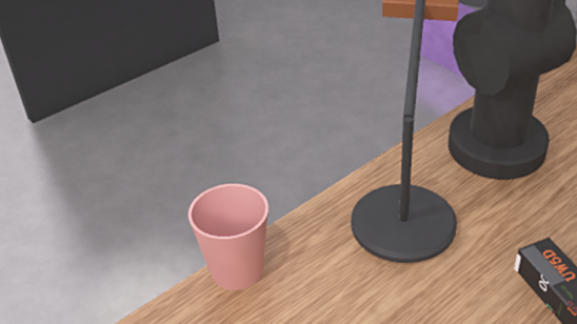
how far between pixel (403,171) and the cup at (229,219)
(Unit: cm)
22.4
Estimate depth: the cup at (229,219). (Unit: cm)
92.1
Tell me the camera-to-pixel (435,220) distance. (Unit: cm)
94.8
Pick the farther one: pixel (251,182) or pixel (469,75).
pixel (251,182)
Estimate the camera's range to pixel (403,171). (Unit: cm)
85.7
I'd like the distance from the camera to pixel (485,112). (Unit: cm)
100.1
